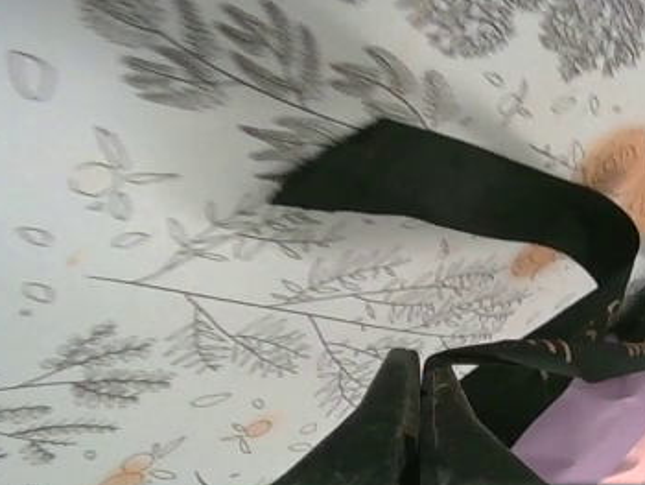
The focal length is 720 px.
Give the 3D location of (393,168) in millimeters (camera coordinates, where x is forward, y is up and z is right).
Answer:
(174, 18, 17)

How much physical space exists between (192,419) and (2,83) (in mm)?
118

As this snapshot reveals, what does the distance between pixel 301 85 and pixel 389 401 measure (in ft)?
0.22

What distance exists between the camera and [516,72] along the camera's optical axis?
172mm

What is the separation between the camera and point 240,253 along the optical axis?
172 millimetres

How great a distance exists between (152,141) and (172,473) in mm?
124

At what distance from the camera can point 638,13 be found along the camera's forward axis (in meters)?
0.18

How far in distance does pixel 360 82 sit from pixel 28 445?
0.12 meters

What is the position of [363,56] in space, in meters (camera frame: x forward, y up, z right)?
(0.149, 0.038, 0.009)

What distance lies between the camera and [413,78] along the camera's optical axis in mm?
159

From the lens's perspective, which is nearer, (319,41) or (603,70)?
(319,41)

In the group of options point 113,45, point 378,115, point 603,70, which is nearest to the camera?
point 113,45

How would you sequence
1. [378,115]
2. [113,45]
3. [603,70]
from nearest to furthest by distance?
[113,45]
[378,115]
[603,70]

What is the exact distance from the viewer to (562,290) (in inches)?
10.39

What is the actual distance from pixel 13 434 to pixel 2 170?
79 millimetres

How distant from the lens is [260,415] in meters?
0.23

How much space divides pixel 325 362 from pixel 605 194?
4.20 inches

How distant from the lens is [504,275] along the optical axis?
23.6cm

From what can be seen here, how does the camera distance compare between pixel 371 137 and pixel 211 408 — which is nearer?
pixel 371 137

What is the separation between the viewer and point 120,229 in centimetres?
15.2

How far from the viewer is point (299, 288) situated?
0.19 m

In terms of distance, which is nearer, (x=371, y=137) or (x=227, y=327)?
(x=371, y=137)

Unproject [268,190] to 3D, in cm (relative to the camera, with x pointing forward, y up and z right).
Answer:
(16.3, 1.1, -1.2)
